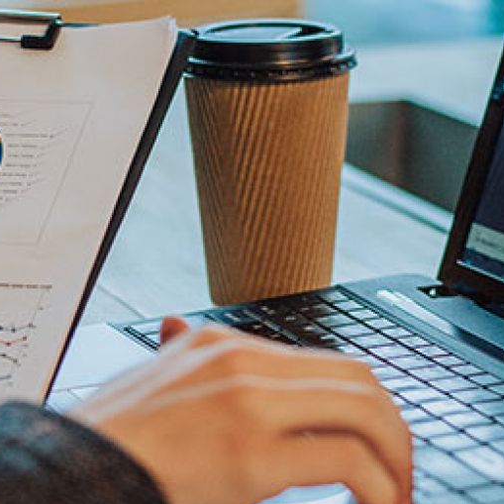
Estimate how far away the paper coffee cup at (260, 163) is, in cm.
97.2
